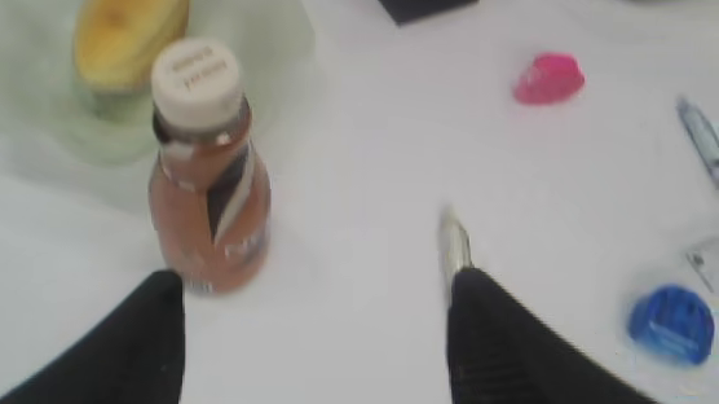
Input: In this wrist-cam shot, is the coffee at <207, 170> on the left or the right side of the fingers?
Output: Left
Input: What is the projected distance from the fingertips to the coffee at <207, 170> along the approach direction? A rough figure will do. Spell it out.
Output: One hundred twenty-seven millimetres
